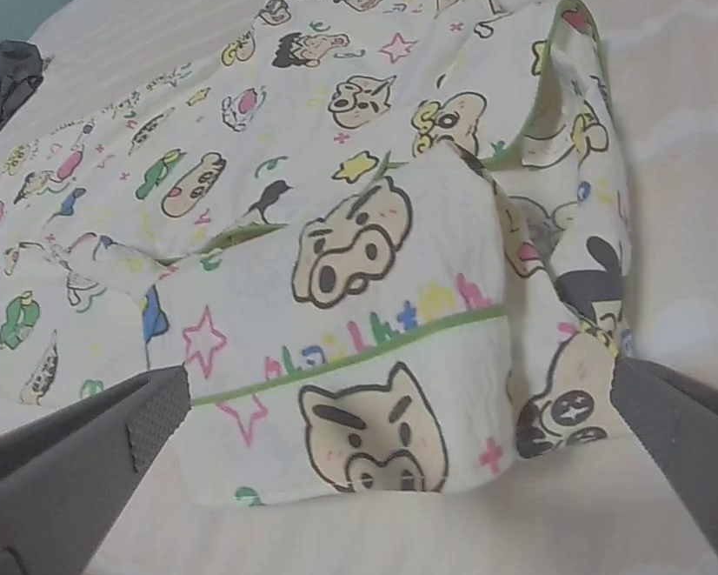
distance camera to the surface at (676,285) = 13.7 cm
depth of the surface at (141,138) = 35.9 cm
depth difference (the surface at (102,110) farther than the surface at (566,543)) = 29.6 cm
